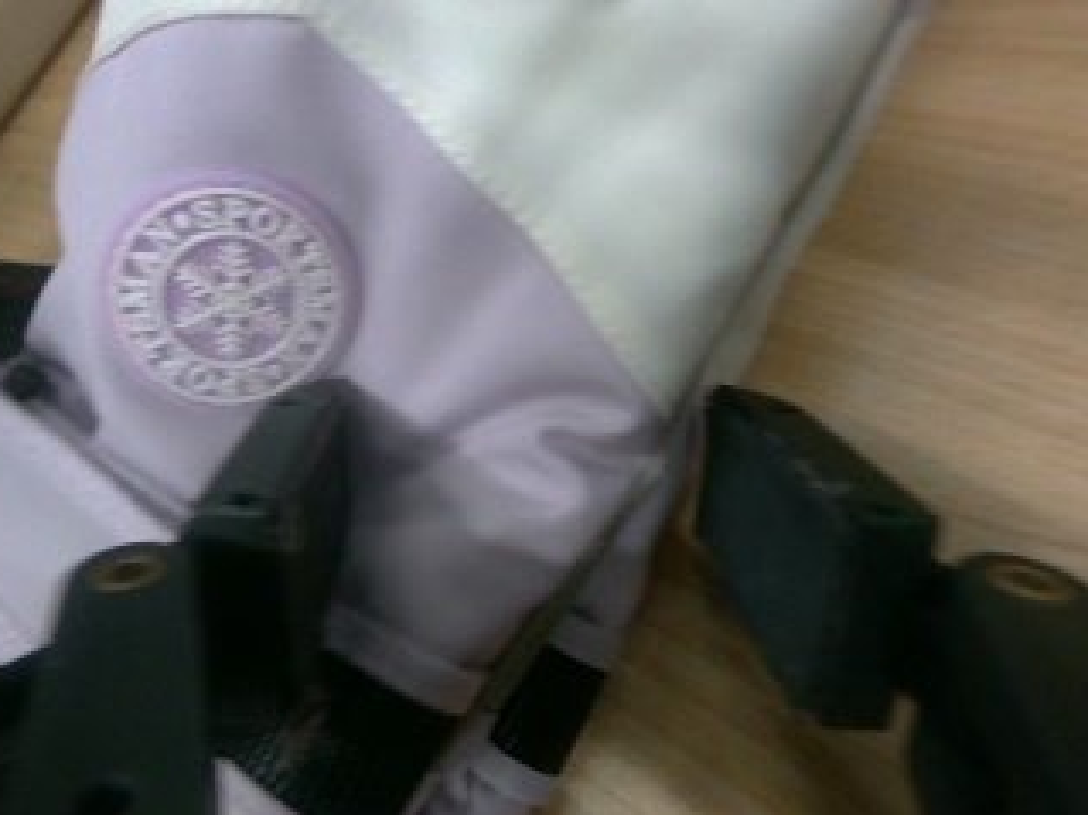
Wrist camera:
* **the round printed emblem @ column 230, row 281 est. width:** 3 cm
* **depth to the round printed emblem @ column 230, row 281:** 10 cm
